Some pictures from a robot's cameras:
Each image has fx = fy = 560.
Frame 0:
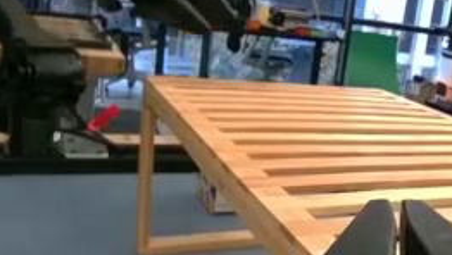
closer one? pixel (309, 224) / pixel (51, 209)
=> That would be pixel (309, 224).
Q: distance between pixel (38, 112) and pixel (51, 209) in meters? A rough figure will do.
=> I get 0.16 m.
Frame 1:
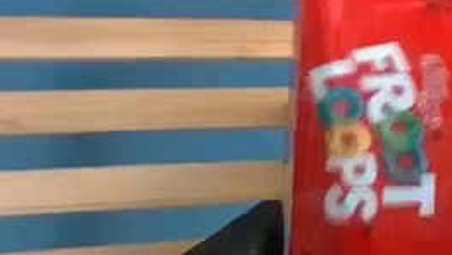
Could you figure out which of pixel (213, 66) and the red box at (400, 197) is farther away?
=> pixel (213, 66)
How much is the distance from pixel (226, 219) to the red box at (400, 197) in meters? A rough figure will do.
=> They're about 0.13 m apart.
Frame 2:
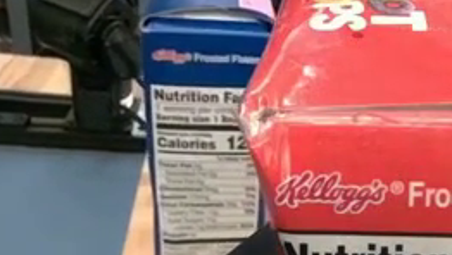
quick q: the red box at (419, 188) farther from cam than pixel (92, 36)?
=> No
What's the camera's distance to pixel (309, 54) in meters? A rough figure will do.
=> It's about 0.08 m away.
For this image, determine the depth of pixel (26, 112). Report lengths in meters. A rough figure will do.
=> The depth is 0.64 m.
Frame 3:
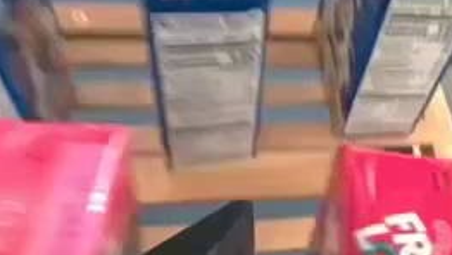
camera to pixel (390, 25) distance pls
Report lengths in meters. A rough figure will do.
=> Roughly 0.22 m from the viewpoint.
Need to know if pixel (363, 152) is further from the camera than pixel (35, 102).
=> No
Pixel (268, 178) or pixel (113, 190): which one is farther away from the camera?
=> Pixel (268, 178) is further away.
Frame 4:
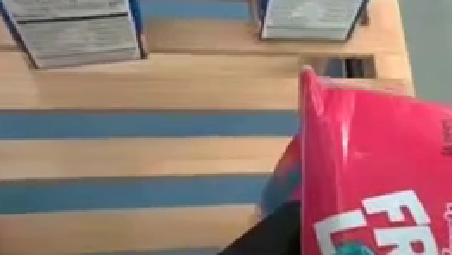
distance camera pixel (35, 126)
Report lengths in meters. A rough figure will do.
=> 0.22 m from the camera.
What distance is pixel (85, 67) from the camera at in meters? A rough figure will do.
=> 0.23 m.
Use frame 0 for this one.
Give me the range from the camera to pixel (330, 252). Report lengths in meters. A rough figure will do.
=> Close to 0.08 m.
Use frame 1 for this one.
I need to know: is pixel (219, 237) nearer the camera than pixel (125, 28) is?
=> Yes
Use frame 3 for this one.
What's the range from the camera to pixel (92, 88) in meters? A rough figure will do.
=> Roughly 0.30 m.
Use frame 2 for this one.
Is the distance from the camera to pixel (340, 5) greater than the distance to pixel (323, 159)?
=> Yes
